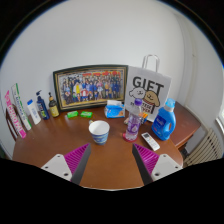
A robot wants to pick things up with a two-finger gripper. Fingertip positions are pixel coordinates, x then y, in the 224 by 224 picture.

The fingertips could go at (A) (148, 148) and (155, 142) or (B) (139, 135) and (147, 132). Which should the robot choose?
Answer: A

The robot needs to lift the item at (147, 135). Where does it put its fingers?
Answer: [[143, 144], [155, 140]]

